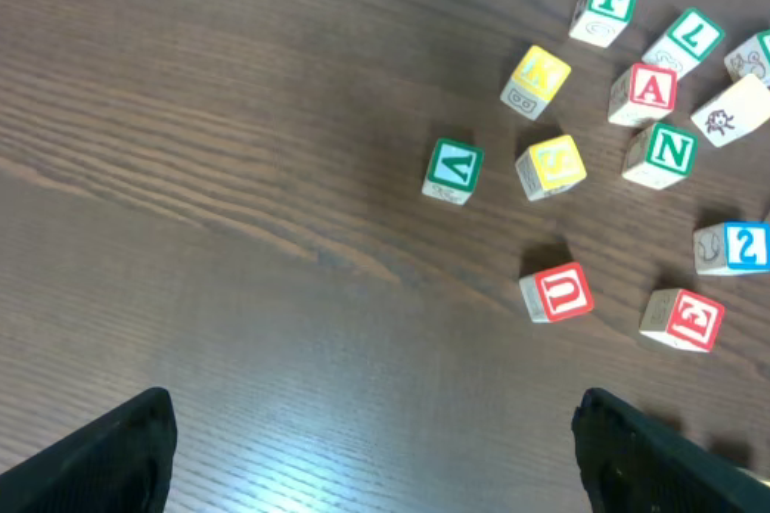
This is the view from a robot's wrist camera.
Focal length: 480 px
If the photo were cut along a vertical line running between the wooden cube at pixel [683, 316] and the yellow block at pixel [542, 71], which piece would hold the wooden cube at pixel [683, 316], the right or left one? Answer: right
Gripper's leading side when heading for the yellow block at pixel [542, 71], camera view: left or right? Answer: right
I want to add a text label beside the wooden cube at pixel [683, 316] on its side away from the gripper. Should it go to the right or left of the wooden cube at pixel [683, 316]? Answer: right
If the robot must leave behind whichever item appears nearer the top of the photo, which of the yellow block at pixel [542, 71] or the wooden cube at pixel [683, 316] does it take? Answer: the wooden cube
